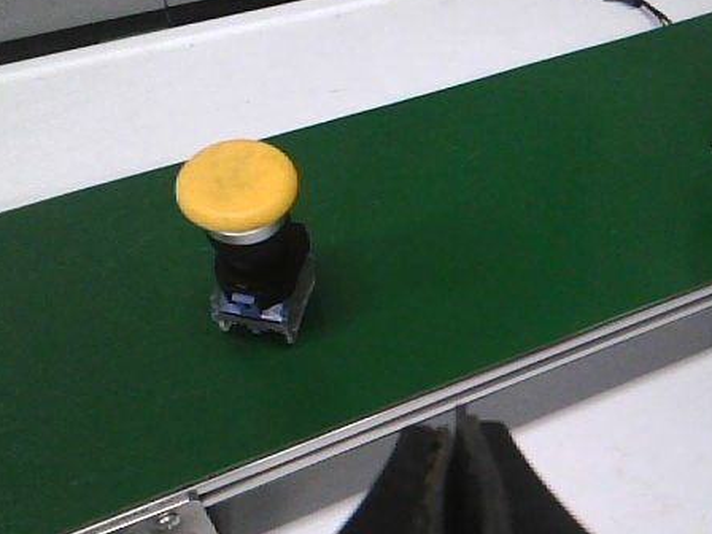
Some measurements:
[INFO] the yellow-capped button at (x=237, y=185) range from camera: 24.4 cm
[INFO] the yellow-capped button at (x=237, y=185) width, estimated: 3.7 cm
